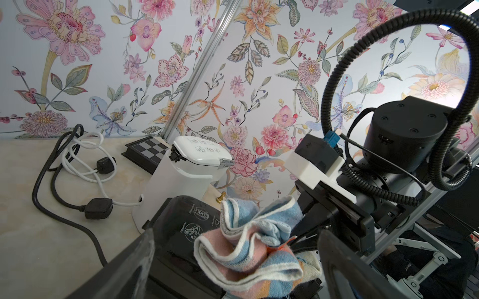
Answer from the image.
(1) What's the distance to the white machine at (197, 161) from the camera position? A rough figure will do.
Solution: 0.37m.
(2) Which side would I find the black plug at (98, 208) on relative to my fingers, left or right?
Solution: Left.
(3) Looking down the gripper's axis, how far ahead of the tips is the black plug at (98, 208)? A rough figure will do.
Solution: 0.20m.
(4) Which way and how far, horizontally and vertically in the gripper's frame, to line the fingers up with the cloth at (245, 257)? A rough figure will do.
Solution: Right 0.01m, down 0.07m.
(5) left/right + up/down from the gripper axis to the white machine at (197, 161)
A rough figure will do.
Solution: Left 0.09m, down 0.11m.
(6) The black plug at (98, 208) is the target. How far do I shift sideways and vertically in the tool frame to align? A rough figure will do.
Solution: Left 0.29m, down 0.18m.
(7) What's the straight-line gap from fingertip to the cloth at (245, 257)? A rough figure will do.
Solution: 0.07m.
